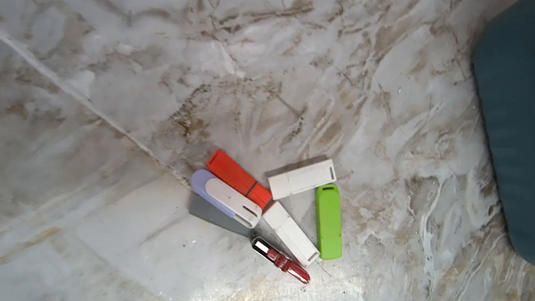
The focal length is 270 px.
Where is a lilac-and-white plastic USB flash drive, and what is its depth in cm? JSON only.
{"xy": [209, 187], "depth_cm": 20.3}
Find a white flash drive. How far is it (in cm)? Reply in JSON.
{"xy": [312, 176], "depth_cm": 22.1}
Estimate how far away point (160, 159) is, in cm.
21.0
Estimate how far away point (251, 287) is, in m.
0.226
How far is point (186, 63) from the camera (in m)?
0.210
